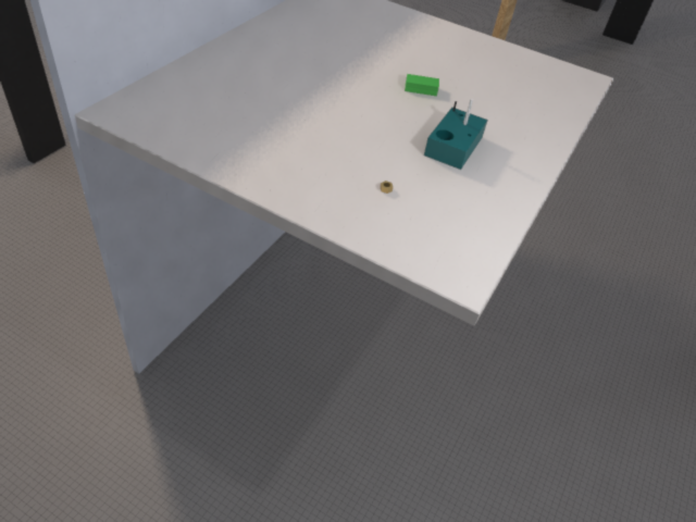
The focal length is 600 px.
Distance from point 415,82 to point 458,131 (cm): 20 cm
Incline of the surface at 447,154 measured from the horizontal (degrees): 90°
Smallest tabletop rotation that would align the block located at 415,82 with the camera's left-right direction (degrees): 7°
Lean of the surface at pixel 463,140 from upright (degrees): 89°
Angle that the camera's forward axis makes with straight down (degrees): 44°
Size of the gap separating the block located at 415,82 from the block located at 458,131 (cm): 10 cm
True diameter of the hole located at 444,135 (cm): 3 cm
